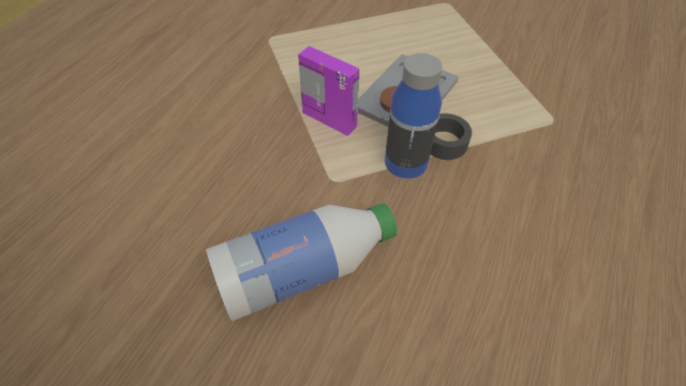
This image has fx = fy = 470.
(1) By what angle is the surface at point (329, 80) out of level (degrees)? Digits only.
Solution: 90
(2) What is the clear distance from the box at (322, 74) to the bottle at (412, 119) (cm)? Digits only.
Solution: 4.5
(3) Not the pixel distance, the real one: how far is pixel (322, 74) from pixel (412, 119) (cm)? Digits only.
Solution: 10.6
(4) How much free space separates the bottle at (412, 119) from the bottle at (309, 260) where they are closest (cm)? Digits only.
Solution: 5.9
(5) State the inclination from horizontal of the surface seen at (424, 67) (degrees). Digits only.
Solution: 0
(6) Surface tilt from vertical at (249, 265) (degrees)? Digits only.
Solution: 71
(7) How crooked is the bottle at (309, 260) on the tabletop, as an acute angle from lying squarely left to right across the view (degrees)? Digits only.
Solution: 25
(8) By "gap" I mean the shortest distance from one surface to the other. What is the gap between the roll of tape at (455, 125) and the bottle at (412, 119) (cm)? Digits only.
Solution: 0.5
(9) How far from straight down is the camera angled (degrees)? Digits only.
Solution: 38
